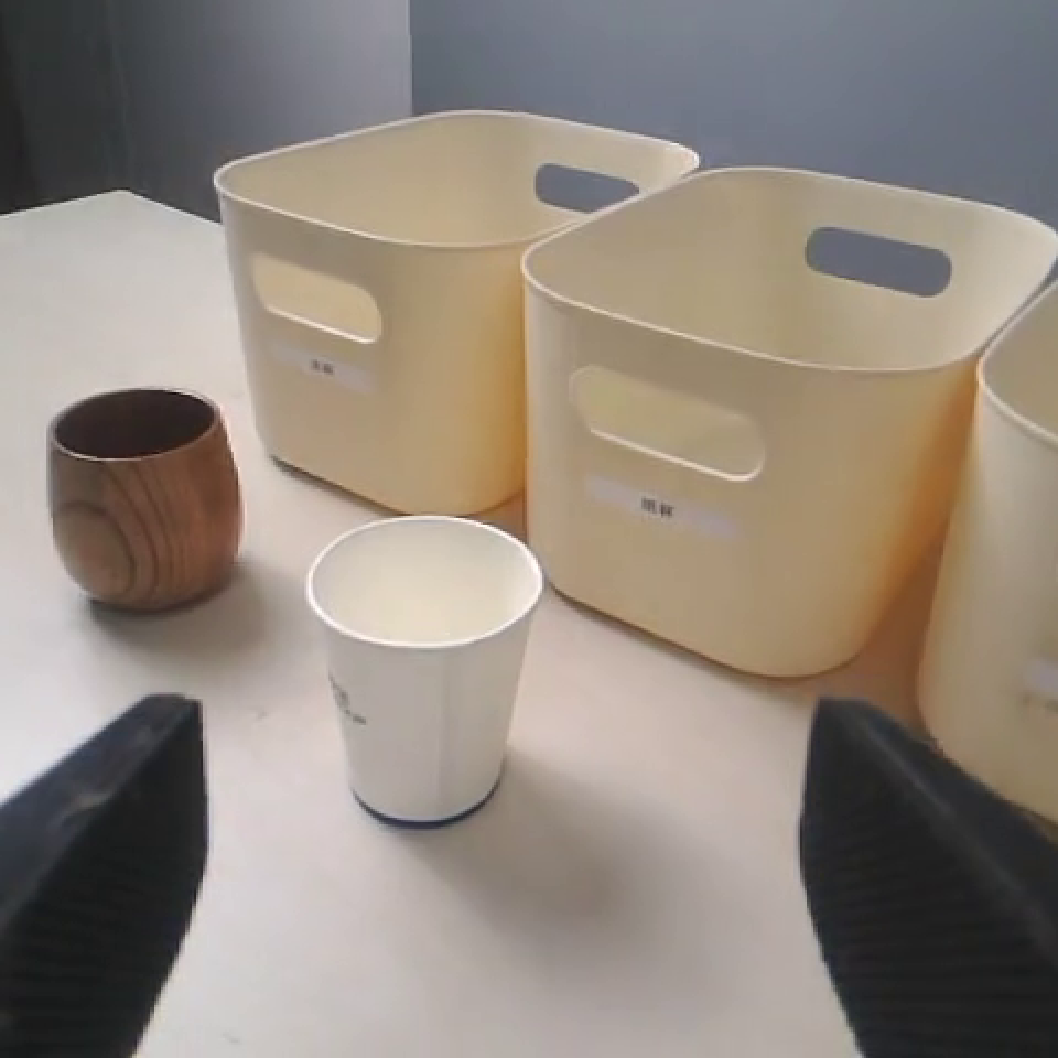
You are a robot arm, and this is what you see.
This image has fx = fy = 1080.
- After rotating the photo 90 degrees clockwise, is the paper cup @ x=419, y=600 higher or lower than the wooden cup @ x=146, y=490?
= lower
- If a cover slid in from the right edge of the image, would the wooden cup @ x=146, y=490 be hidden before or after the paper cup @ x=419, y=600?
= after
